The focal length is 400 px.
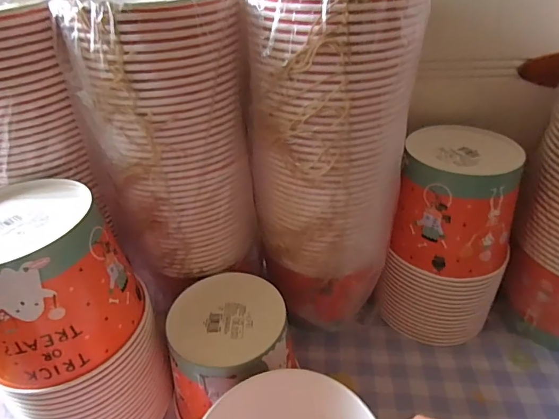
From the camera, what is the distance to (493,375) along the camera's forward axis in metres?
0.513

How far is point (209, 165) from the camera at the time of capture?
403 mm

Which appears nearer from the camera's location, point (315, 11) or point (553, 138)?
point (315, 11)

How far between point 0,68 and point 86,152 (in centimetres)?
10.5

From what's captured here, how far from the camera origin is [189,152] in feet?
1.285

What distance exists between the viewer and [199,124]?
0.380 m

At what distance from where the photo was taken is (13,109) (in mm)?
372

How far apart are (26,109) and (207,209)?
19.4cm

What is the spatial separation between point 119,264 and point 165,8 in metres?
0.235

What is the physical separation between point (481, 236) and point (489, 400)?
207 mm

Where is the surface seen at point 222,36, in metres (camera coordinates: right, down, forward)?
(-0.052, -0.156, 0.359)

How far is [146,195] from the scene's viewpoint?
425mm

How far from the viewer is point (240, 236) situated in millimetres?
490

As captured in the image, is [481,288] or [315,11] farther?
[481,288]

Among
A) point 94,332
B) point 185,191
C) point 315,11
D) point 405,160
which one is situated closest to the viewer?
point 315,11

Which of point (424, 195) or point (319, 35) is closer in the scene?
point (319, 35)

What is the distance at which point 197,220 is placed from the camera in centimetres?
43.9

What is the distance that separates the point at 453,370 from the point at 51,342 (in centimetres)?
47.0

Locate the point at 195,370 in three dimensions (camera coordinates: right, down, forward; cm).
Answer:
(-8.4, 16.1, 39.8)

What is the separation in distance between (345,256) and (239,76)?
227 mm

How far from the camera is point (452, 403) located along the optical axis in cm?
48.7

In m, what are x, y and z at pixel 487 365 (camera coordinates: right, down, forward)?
(0.274, 0.205, 0.526)

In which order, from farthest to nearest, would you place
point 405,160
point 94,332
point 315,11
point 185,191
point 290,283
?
1. point 290,283
2. point 405,160
3. point 185,191
4. point 94,332
5. point 315,11
